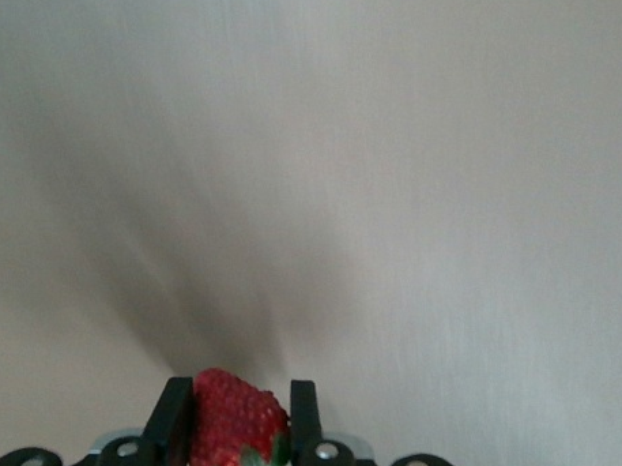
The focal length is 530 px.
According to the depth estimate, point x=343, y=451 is 0.119 metres from the camera.
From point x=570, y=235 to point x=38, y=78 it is 0.180 metres.
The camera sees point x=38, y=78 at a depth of 0.166 metres.
